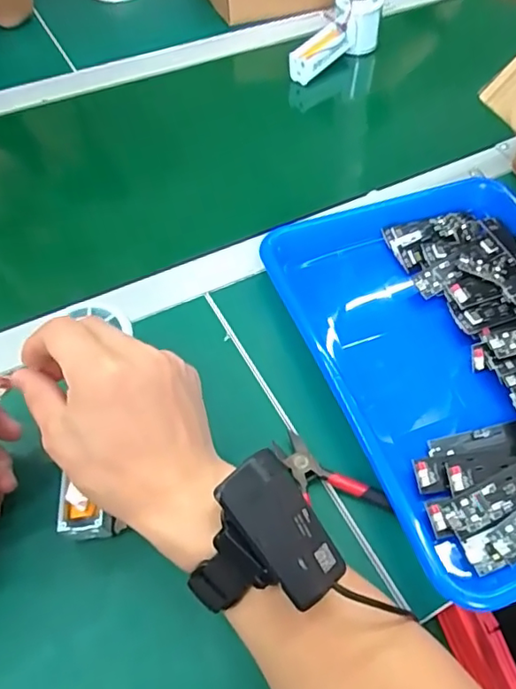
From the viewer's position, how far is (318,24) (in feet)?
2.281

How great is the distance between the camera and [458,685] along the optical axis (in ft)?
0.829

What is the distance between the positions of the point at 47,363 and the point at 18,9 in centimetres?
63.4

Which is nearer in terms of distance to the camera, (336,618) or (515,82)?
(336,618)

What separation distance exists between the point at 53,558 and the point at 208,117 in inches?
23.37

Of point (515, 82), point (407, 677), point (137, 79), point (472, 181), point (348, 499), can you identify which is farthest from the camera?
point (137, 79)

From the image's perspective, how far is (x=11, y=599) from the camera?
13.19 inches

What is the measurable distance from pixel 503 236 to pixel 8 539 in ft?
1.496

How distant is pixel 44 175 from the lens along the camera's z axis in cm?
80.4

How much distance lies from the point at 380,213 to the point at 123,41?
597 millimetres

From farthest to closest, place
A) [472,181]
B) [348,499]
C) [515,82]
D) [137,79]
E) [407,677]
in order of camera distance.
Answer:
[137,79], [472,181], [515,82], [348,499], [407,677]

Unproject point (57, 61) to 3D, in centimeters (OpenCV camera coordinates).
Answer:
(-27.7, -39.5, 80.7)

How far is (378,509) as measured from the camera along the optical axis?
14.14 inches

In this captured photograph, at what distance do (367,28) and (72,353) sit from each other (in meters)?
0.618

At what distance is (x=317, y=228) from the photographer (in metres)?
0.481

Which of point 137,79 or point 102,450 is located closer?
point 102,450

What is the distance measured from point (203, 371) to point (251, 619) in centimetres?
26.1

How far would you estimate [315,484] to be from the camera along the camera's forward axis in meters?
0.364

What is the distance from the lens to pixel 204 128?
29.86 inches

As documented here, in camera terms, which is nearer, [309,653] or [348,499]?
[309,653]

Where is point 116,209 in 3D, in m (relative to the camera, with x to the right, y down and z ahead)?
(-0.207, -0.199, 0.842)

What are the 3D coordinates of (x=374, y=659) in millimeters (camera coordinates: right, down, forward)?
(57, 154, 256)

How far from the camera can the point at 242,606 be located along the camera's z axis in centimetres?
27.4
